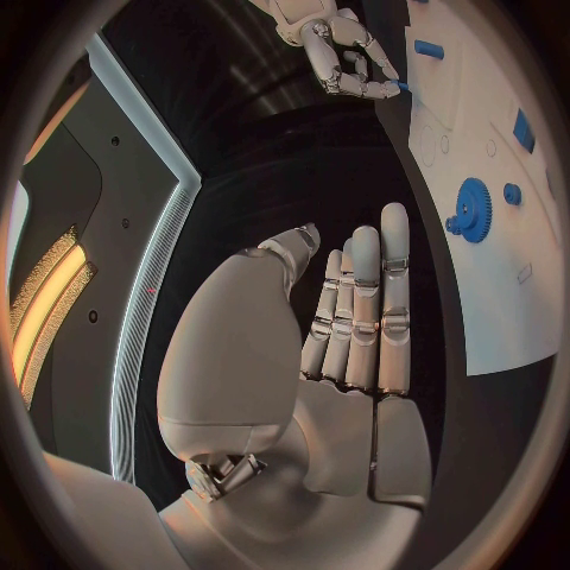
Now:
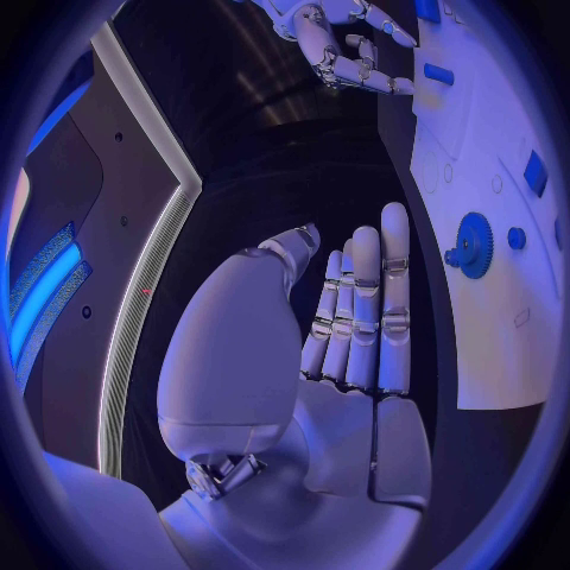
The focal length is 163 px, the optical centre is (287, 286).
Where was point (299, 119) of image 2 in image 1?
[295, 107]
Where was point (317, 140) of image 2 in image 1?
[315, 127]
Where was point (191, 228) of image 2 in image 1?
[193, 224]
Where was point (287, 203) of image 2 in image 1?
[288, 191]
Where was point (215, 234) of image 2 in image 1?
[217, 228]
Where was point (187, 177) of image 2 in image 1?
[185, 174]
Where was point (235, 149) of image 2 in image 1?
[233, 142]
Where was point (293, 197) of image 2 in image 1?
[294, 185]
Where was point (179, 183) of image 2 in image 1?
[178, 181]
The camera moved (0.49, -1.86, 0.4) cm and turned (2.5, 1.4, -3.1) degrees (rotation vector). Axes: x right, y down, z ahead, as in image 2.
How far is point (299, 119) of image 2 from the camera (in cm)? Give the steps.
Match in image 1: (295, 107)
Lens distortion: too large to triangulate
Depth ≈ 96.5 cm
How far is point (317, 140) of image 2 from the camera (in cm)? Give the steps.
Match in image 1: (315, 127)
Lens distortion: too large to triangulate
Depth ≈ 106.4 cm
